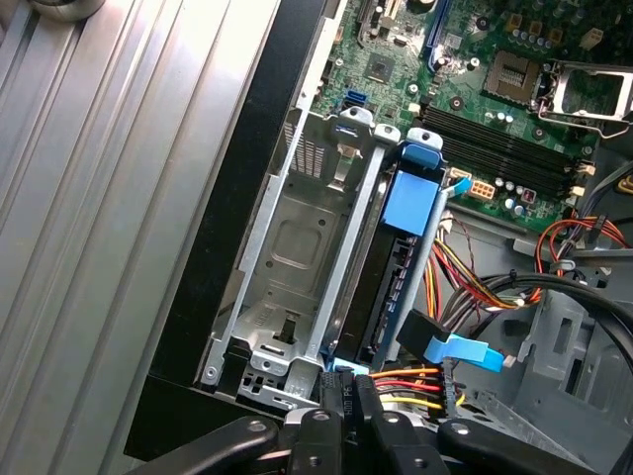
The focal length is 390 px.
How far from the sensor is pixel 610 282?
0.269 meters

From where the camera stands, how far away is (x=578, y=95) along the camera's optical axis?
0.332 meters

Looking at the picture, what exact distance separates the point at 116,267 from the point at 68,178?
0.089 m

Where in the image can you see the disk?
(409,203)

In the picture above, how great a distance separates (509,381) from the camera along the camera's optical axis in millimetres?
335

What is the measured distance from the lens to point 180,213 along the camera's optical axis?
340 mm

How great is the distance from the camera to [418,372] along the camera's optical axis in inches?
6.88

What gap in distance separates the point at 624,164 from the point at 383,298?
0.985 ft

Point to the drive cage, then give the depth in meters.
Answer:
(286, 237), 0.338 meters

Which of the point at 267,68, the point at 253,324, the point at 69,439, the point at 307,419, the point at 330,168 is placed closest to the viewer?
the point at 307,419

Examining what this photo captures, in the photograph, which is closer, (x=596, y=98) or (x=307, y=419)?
(x=307, y=419)

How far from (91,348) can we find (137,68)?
0.814 feet

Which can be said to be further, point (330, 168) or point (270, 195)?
point (330, 168)

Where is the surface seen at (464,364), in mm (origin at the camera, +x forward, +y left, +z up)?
(335, -128, -105)

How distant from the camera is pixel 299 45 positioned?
0.169 m

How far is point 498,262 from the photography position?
33.9 centimetres

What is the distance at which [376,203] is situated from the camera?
0.192 m

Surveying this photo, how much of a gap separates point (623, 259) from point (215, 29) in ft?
1.215

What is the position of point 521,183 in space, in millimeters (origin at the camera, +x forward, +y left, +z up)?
(324, -171, 49)
